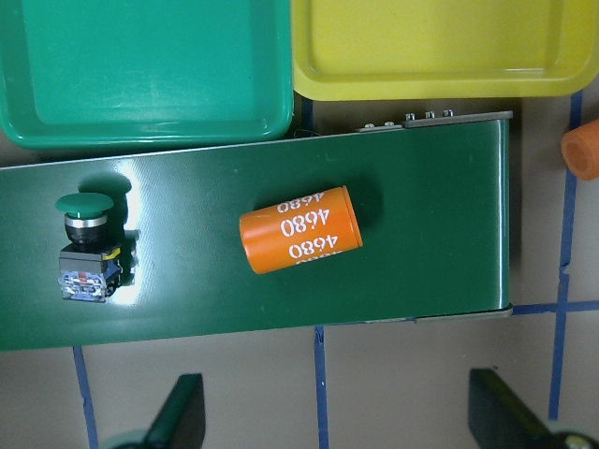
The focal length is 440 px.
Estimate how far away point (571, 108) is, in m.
0.38
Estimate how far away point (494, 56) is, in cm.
37.4
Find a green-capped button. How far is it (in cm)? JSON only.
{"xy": [86, 206], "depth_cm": 31.8}
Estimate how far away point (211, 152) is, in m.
0.33
